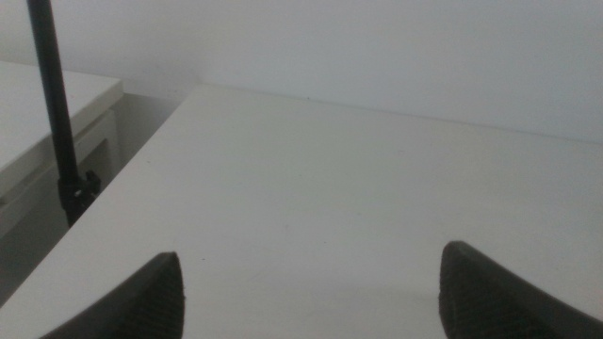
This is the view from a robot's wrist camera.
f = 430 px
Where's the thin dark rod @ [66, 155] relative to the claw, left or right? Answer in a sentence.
To bring the tool in line with the thin dark rod @ [66, 155], nudge it left.
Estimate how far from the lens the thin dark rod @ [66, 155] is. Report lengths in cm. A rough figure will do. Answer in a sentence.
The estimated depth of the thin dark rod @ [66, 155] from the camera is 47 cm.
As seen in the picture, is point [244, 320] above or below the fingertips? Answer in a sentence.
In the picture, point [244, 320] is below the fingertips.
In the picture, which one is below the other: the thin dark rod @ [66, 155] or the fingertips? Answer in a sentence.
In the picture, the fingertips are below the thin dark rod @ [66, 155].
